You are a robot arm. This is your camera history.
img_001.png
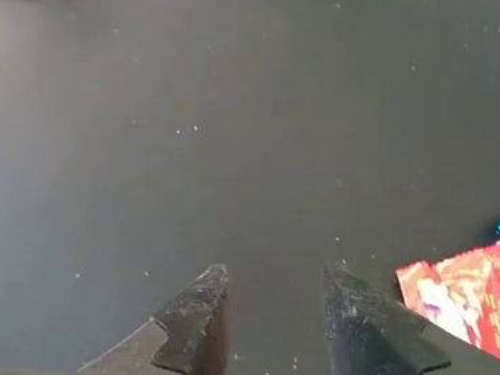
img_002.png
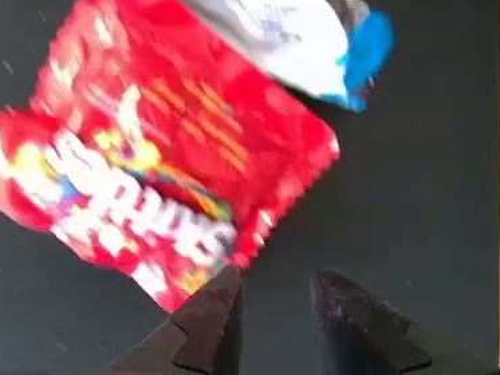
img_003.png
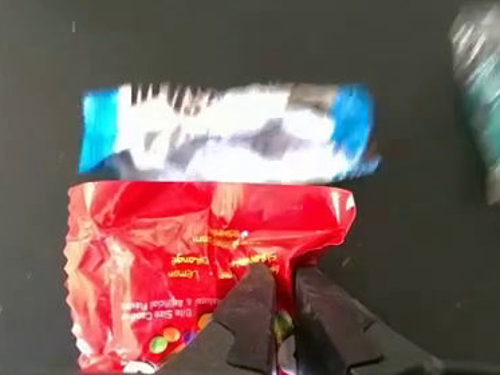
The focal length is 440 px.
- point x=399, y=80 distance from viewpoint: 15.4 centimeters
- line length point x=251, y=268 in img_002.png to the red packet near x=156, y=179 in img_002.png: 4.4 centimeters
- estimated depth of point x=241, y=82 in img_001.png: 30.5 centimeters
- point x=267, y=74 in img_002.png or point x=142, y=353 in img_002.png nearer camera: Point x=142, y=353 in img_002.png
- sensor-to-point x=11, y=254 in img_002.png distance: 12.0 centimeters
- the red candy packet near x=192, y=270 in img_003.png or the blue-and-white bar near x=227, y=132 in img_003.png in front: The red candy packet
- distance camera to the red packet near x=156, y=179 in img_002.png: 11.3 centimeters
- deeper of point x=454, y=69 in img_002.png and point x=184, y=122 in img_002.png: Point x=454, y=69 in img_002.png
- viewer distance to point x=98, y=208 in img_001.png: 28.0 centimeters
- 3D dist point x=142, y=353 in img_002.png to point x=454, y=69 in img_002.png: 13.5 centimeters
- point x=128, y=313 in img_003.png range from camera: 10.3 centimeters
